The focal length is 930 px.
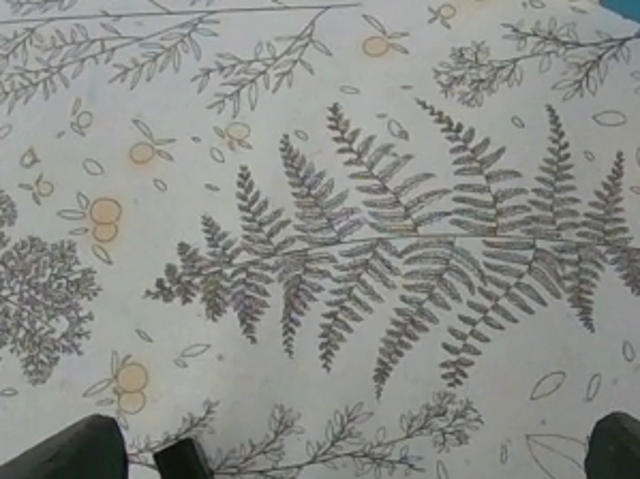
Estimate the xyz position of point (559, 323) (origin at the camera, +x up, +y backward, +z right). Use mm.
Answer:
(-26, -278, 73)

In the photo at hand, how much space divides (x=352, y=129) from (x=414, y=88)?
25 mm

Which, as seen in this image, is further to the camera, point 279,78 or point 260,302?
point 279,78

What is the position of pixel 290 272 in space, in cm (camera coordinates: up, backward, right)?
(-1.1, -29.8, -0.9)

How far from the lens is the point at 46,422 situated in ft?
0.96

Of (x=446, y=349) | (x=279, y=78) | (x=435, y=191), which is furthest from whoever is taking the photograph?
(x=279, y=78)

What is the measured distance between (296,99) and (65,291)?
3.98 inches

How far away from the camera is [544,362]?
274 mm

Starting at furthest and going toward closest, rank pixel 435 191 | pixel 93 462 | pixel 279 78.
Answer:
pixel 279 78 → pixel 435 191 → pixel 93 462

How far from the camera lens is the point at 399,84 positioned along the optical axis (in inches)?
12.57

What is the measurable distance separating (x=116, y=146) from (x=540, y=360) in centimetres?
16.1

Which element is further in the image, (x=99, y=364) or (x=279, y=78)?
(x=279, y=78)

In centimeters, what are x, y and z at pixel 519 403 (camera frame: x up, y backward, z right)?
(-4.9, -27.0, 5.9)

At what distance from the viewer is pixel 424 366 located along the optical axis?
279 millimetres

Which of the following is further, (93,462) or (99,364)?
(99,364)

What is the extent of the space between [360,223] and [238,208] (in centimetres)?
4.1

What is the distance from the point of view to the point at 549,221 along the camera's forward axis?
29.1 cm

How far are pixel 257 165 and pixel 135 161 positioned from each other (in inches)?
1.69

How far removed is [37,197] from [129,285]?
0.05 m

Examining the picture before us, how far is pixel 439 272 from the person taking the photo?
290 mm

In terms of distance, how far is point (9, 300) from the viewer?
310mm

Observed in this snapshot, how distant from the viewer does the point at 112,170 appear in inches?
12.75

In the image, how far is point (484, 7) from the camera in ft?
1.07
